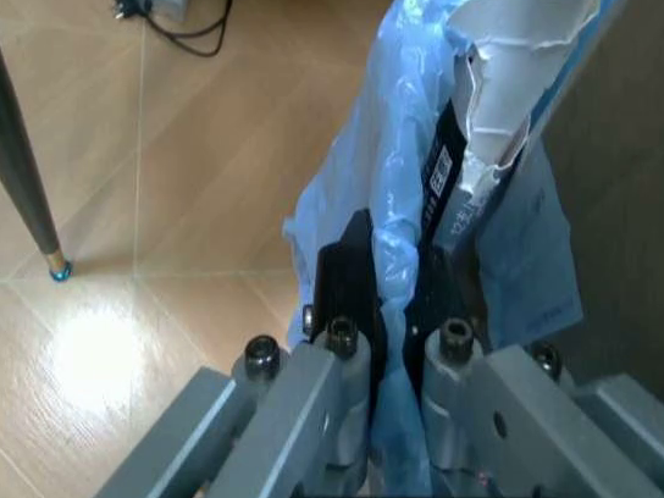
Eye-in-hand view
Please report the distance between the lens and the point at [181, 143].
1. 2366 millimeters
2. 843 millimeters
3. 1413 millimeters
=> 2.
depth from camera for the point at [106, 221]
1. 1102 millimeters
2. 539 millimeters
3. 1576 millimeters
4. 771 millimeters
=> 4.
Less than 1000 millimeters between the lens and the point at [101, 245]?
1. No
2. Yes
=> 2.
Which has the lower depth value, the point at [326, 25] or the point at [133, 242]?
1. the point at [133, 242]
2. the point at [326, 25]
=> 1.
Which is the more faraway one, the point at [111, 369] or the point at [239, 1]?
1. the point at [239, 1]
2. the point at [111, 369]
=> 1.
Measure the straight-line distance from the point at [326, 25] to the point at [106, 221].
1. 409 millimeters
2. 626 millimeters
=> 2.
